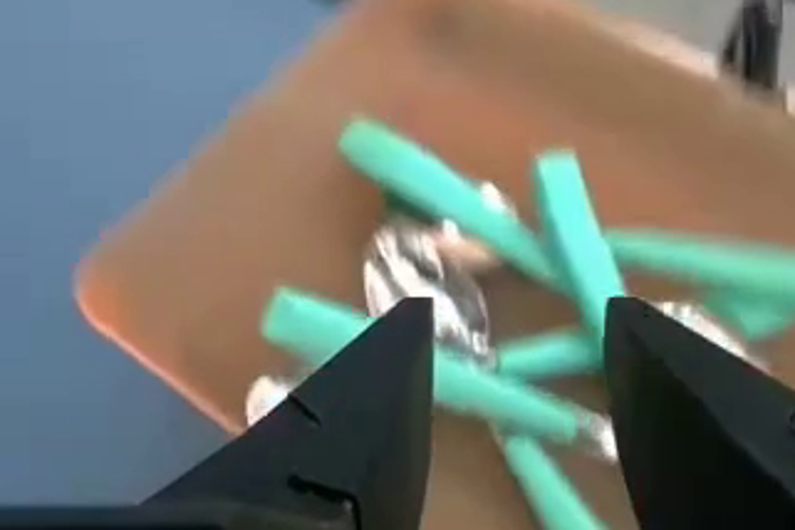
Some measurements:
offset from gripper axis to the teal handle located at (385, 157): left: 4.0 cm and down: 3.4 cm
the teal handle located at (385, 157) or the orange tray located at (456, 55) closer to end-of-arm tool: teal handle
